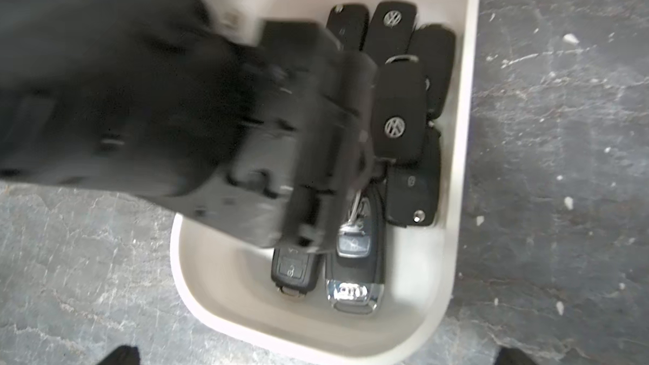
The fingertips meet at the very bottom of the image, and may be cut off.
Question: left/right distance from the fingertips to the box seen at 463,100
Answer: 2.8 inches to the right

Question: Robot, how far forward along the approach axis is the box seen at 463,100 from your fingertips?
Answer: 4.7 inches

